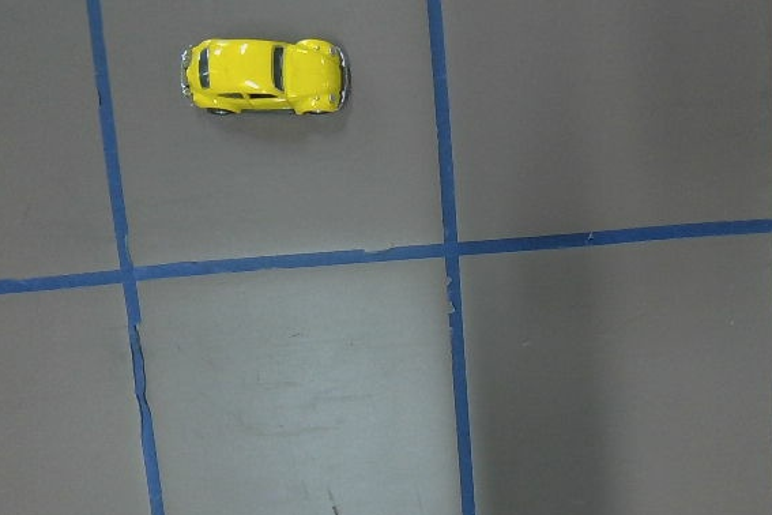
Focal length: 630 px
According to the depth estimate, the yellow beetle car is 42.2 cm from the camera.
